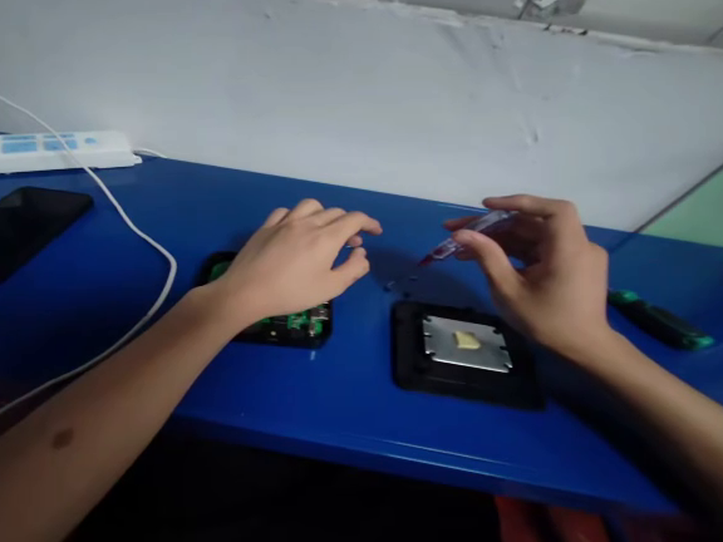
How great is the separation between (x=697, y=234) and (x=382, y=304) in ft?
1.541

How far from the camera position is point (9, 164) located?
370mm

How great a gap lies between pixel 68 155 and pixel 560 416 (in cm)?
56.1

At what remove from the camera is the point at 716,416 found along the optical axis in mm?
256

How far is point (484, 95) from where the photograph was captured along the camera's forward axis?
1.418 feet

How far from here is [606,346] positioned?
0.268 m

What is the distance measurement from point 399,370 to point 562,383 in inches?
4.61

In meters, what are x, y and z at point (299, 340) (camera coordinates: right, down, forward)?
(-0.047, 0.067, 0.286)

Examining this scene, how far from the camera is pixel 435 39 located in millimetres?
384

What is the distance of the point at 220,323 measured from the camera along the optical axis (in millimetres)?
229

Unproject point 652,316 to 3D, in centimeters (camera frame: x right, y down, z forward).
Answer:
(25.4, 5.3, 40.0)

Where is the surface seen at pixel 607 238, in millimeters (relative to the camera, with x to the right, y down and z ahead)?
(329, -59, 604)

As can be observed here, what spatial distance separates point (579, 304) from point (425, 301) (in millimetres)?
122

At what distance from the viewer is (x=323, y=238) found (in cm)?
26.5

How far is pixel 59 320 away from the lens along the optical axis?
0.855ft

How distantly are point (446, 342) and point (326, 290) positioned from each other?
0.369 feet

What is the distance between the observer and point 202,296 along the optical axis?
236 mm
